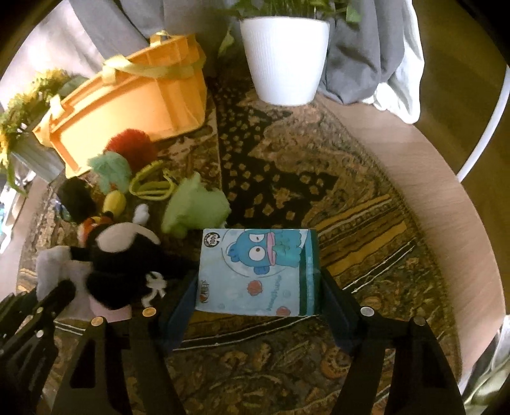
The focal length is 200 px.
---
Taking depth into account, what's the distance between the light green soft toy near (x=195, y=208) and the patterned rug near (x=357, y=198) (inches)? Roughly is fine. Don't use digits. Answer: Six inches
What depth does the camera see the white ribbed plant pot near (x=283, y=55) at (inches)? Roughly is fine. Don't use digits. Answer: Eight inches
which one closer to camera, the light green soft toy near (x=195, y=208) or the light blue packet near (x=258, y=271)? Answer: The light blue packet
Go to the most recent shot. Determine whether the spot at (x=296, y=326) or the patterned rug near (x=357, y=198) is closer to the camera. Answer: The spot at (x=296, y=326)
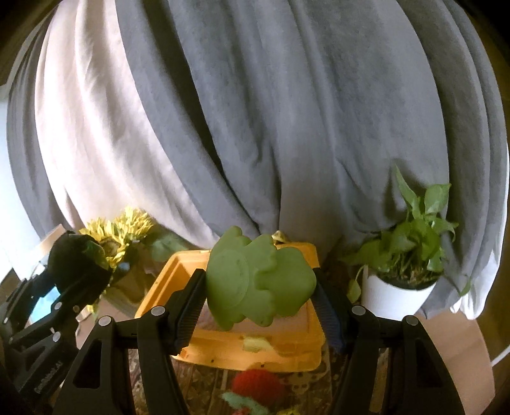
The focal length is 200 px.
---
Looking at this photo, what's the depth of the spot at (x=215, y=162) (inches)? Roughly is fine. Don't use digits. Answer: Thirteen inches
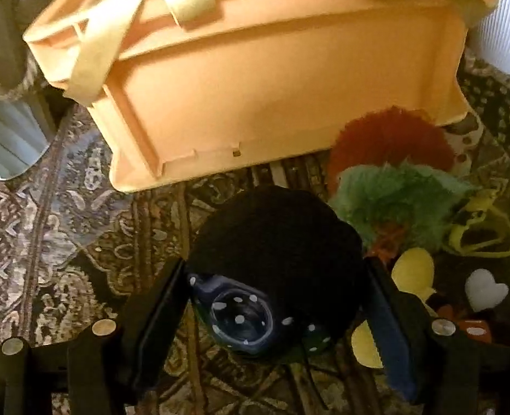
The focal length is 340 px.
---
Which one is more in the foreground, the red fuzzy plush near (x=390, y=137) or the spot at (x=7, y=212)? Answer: The red fuzzy plush near (x=390, y=137)
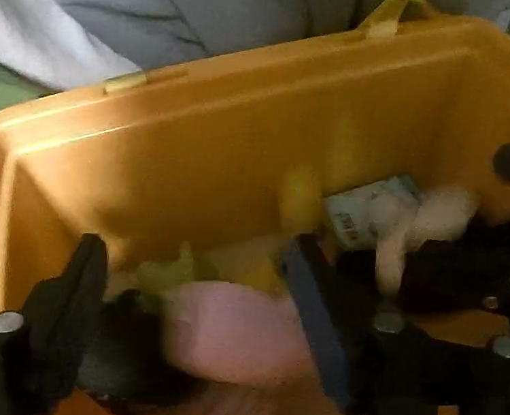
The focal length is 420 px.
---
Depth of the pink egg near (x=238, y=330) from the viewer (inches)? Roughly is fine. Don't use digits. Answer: Six inches
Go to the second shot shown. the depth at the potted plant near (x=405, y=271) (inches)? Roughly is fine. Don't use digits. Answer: Ten inches
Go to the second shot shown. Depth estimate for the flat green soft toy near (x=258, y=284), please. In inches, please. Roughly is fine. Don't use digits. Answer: Four inches
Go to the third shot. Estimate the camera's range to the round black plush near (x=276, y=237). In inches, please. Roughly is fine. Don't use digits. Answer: Four inches
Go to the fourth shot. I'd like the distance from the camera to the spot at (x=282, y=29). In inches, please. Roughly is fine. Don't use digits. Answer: Nine inches
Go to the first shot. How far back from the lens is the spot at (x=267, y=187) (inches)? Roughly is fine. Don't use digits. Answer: Eight inches
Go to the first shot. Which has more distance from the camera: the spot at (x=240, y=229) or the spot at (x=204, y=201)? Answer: The spot at (x=204, y=201)
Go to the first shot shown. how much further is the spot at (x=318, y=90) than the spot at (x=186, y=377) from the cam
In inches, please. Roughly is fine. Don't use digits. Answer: Eight inches
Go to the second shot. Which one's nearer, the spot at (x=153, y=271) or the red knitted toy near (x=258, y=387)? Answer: The red knitted toy near (x=258, y=387)
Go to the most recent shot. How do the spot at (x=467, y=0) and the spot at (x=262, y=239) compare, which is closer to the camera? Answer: The spot at (x=467, y=0)
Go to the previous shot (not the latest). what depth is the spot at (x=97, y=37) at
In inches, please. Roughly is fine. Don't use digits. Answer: Five inches
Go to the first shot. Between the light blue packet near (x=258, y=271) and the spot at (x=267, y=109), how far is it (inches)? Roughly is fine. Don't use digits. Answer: Ten inches
